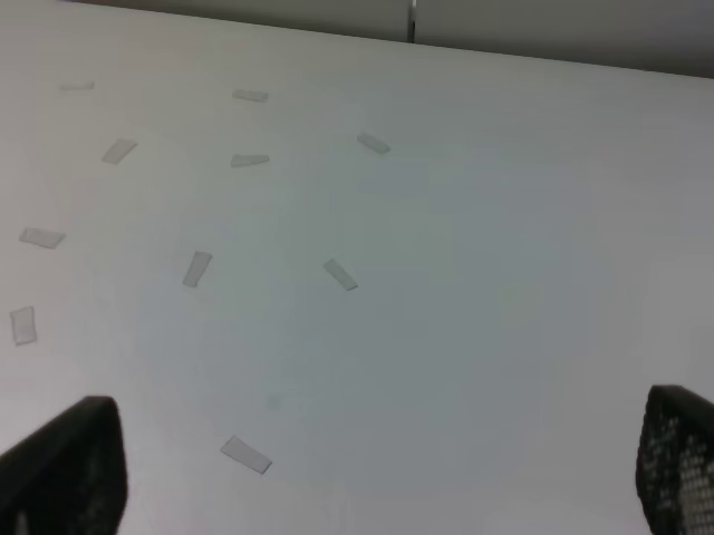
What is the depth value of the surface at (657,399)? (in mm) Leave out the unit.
114
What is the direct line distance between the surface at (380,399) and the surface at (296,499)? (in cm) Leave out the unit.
7.4
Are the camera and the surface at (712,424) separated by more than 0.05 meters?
yes
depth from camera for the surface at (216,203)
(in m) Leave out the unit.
0.507
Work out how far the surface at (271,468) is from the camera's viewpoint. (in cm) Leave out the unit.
36.2
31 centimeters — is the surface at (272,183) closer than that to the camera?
no
